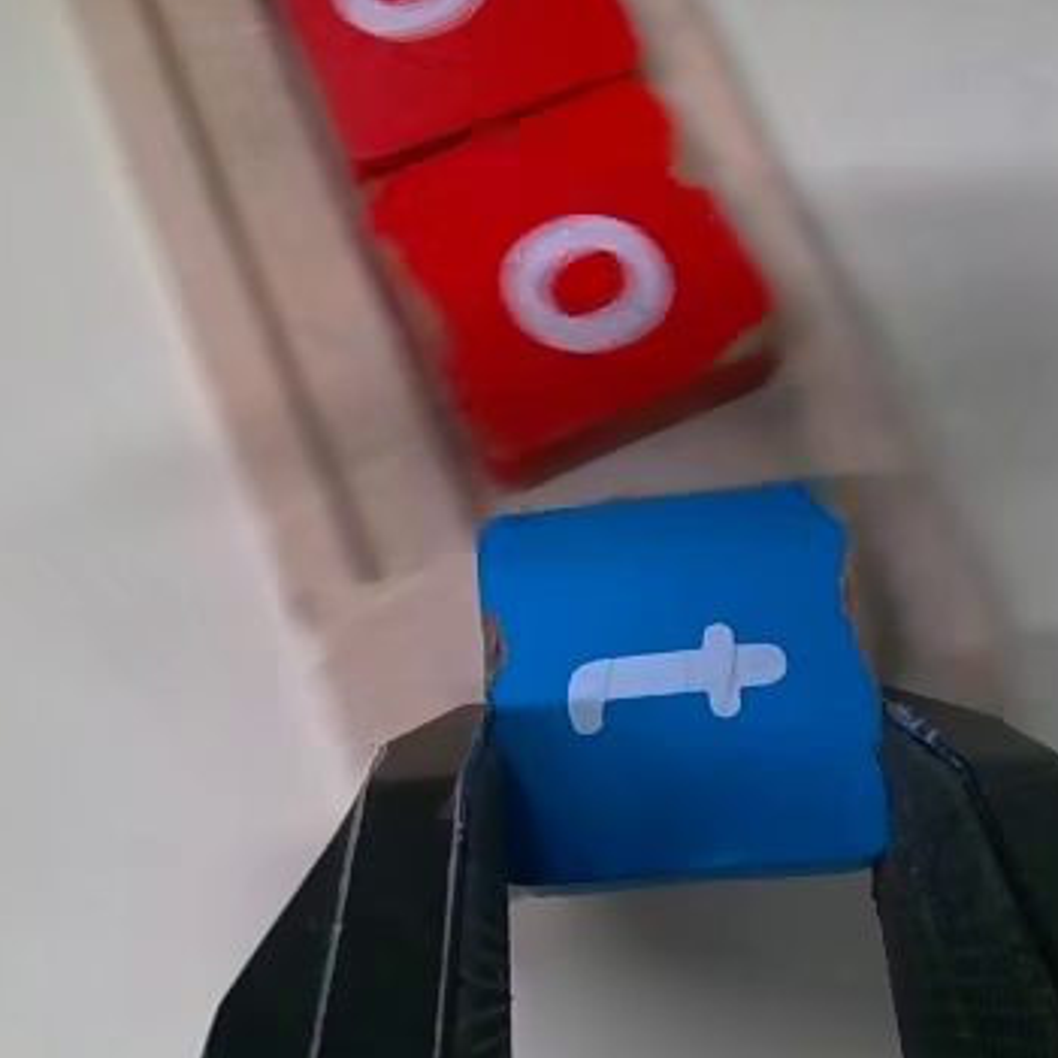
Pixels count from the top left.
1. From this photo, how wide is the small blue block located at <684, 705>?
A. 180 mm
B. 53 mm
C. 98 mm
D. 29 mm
D
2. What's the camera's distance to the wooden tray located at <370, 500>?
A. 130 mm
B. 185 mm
A
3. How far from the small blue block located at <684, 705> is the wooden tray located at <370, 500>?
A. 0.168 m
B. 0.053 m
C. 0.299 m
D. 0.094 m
B
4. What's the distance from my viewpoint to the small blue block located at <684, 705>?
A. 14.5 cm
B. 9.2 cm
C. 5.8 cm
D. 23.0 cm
B
